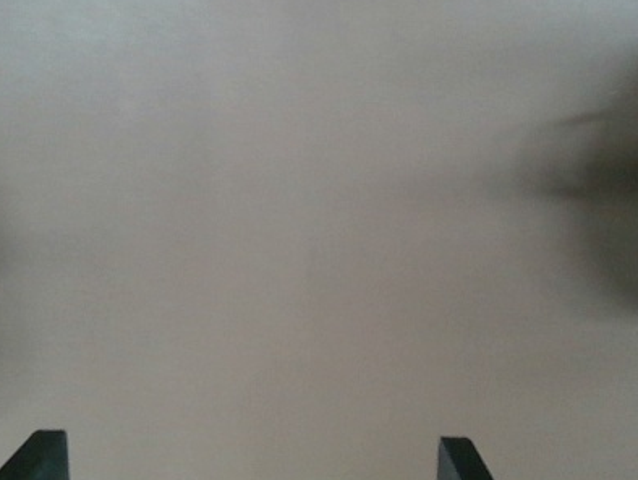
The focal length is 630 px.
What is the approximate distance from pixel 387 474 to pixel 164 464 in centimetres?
22.9

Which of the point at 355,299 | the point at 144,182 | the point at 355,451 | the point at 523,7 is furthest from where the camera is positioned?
the point at 355,451

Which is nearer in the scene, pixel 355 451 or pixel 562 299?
pixel 562 299

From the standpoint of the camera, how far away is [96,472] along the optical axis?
25.51 inches

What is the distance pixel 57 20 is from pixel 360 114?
0.848ft

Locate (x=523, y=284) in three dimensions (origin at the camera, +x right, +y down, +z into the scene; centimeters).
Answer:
(18.3, 4.0, 57.0)

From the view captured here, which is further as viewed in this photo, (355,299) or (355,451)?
(355,451)

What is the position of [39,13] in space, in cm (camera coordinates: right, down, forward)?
(-22.7, -18.4, 49.6)

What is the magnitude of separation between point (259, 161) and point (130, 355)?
23.2cm

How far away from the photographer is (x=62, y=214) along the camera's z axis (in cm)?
55.3

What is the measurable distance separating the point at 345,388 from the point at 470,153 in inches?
9.85

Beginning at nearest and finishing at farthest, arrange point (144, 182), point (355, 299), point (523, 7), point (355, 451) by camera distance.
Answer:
point (523, 7) < point (144, 182) < point (355, 299) < point (355, 451)

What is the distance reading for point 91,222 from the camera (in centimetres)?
55.5

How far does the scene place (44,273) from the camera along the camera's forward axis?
57.2 centimetres

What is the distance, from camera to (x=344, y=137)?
0.526 m

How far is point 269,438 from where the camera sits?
0.629m

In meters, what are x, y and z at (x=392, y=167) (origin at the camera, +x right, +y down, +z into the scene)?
(0.062, -0.061, 0.535)

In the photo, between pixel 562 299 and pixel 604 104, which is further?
pixel 562 299

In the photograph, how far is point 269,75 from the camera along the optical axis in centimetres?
51.0

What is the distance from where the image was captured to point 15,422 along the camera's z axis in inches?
24.74

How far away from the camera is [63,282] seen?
0.575 metres

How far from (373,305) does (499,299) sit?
114 millimetres

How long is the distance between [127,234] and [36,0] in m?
0.207
